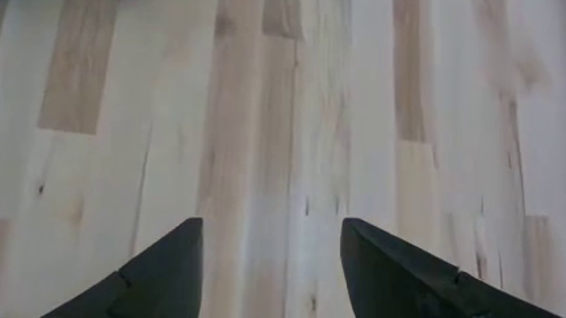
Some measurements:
Can you tell how far point <327, 67> is from the camera? [meters] -> 0.404 m
For this image, determine the depth of point <317, 147>. [meters] -> 0.382 m
what is distance between point <37, 149> and point <363, 37>
[meters] -> 0.311 m
From the camera, how far is point <525, 250>? [meters] -> 0.414 m
Which sits further from the lens, point <37, 149> or point <546, 222>? -> Point <546, 222>
What's the range from the camera to point <548, 138>? [meters] -> 0.452 m
Give me the range from the camera to point <363, 37>. [meters] -> 0.423 m
